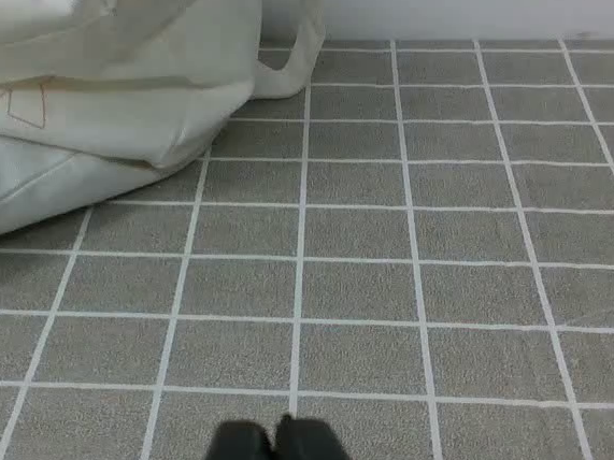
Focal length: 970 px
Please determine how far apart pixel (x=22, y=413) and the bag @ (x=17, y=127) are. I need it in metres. 0.122
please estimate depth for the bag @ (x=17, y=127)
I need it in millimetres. 393
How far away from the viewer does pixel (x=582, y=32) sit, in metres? 0.599
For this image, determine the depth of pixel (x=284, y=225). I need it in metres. 0.435
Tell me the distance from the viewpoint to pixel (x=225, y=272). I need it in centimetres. 40.7
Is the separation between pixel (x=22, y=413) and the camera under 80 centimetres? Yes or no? yes
